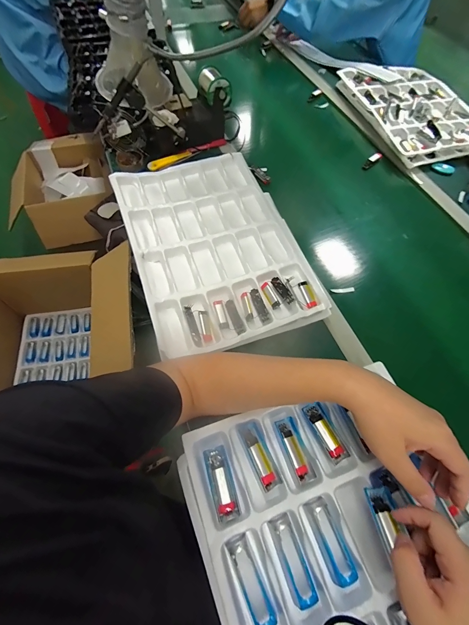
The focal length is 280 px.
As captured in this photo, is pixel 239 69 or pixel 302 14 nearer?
pixel 302 14

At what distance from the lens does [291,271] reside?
553mm

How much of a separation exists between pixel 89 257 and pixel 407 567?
1239 mm

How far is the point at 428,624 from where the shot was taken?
23.9cm

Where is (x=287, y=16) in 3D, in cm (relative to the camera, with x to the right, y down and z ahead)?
(20.2, -111.9, 105.5)

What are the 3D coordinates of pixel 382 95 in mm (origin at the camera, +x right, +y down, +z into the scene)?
(481, -707, 908)

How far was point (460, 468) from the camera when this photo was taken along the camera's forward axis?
27.4 cm

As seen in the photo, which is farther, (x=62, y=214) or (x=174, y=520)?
(x=62, y=214)

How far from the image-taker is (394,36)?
3.582 feet

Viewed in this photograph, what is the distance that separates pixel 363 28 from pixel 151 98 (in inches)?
37.35

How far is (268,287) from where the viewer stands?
1.734 feet

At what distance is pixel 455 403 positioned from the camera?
0.826m

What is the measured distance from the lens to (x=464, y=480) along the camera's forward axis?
273mm

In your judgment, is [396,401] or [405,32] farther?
[405,32]

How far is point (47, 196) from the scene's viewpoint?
1.356 metres

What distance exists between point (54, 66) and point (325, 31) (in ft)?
4.572

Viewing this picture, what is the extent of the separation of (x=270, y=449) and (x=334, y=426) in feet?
0.308

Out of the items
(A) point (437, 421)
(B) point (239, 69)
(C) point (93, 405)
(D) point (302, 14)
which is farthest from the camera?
(B) point (239, 69)

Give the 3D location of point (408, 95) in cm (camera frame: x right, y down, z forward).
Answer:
(56.4, -70.4, 90.4)

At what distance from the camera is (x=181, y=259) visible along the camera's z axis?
0.570m

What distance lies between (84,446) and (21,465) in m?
0.041

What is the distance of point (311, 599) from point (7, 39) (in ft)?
7.555

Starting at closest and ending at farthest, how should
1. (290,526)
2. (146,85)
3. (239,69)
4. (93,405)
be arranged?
(93,405) → (290,526) → (146,85) → (239,69)
